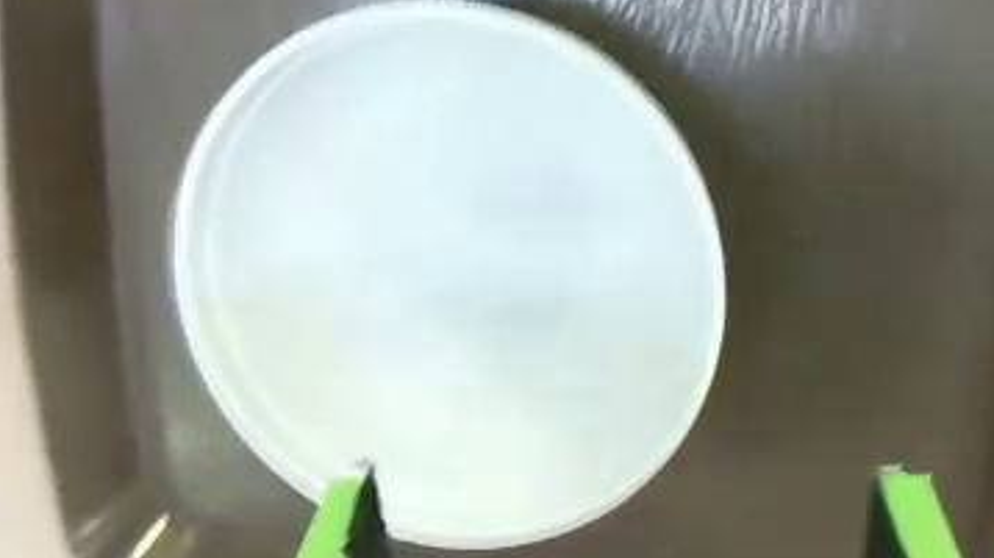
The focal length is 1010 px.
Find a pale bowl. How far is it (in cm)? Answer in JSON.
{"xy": [448, 267], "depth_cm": 23.7}
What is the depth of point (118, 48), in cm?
24.6
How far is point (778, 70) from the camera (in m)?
0.228
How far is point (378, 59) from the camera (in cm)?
19.7
